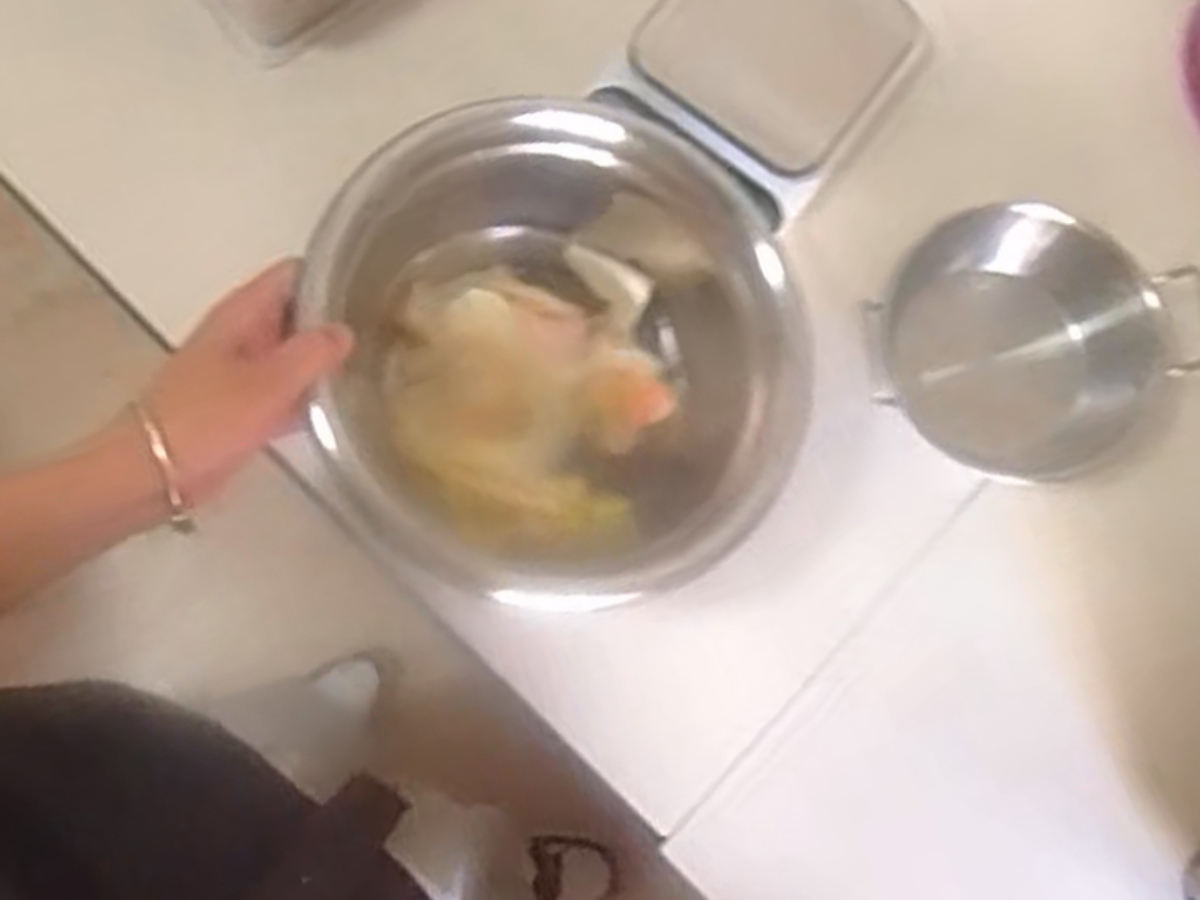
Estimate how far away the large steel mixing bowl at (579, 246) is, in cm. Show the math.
Edge pixels: (298, 314), (805, 314)
Actual span ~ 23.6 cm
Span in the image = 805 - 298 = 507 px
Focal length ~ 1280 px
Distance from the camera = focal length * actual span / span in the image = 1280 * 23.6 / 507 = 59.6 cm
